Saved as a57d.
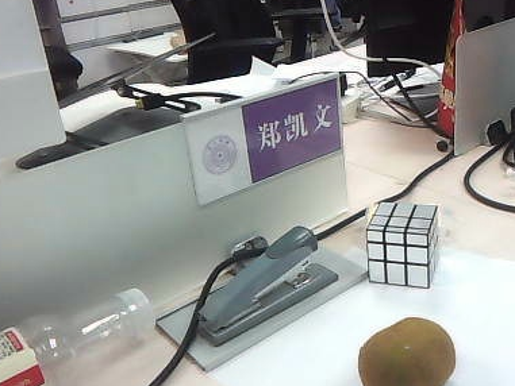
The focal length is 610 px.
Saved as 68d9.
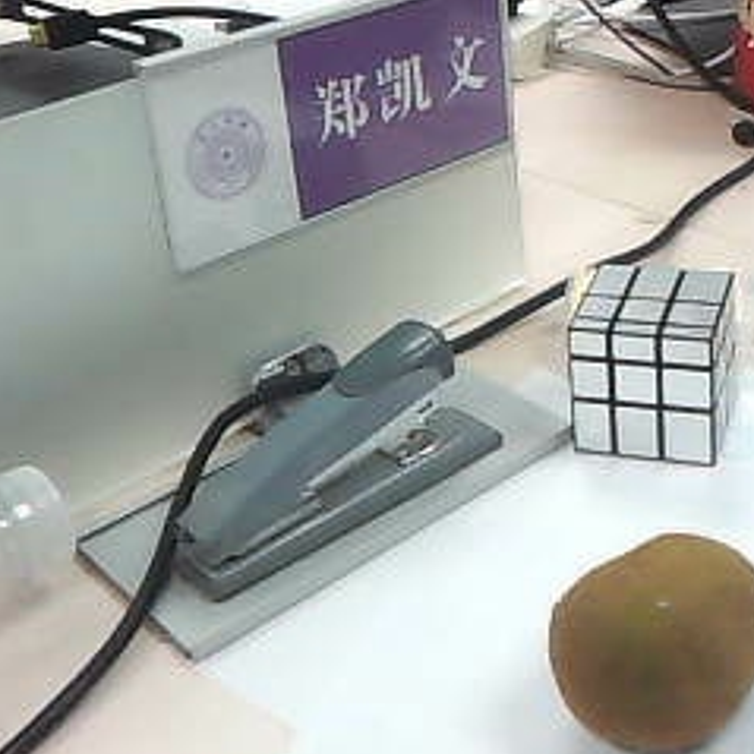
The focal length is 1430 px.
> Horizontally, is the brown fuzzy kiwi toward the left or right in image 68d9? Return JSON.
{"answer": "right"}
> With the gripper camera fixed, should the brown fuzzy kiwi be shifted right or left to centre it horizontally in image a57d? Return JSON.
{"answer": "left"}
